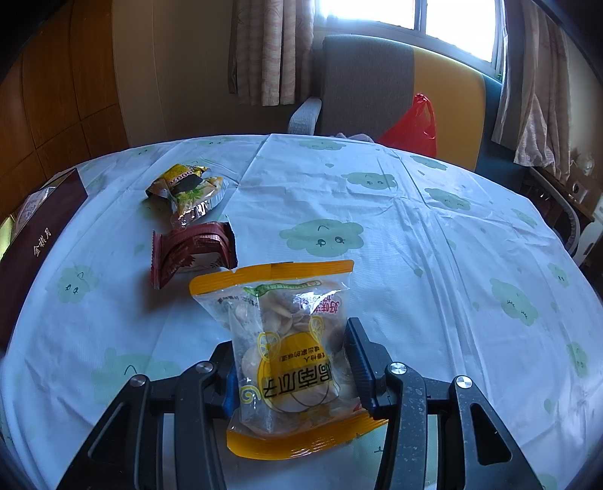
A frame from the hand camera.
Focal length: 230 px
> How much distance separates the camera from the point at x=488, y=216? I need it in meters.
0.223
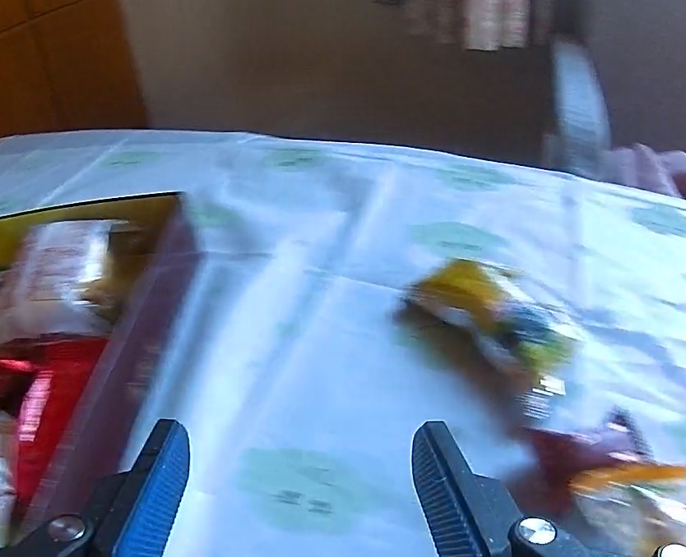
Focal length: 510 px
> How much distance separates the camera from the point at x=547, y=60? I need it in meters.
1.138
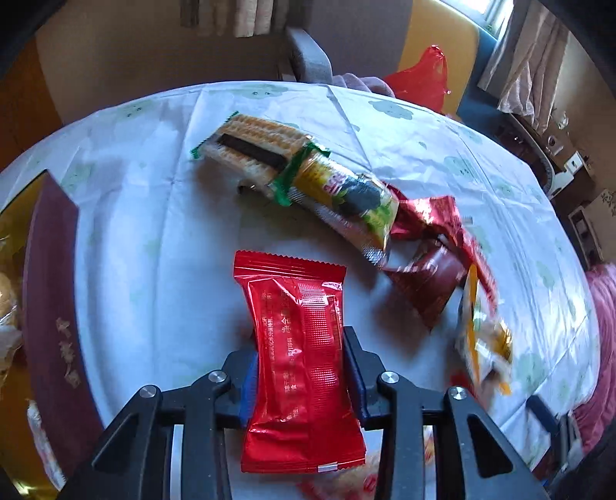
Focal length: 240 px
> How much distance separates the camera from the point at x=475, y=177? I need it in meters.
0.232
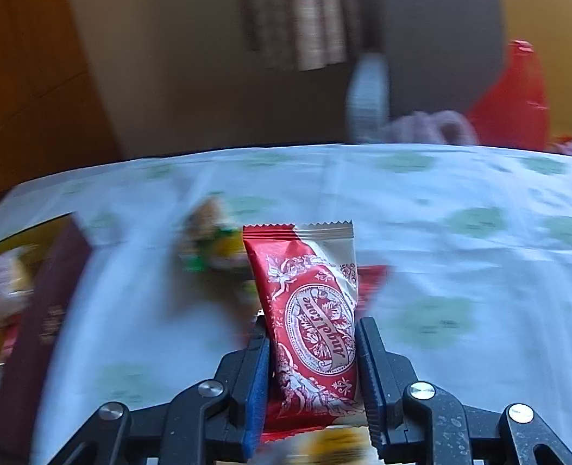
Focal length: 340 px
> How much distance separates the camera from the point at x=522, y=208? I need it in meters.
0.272
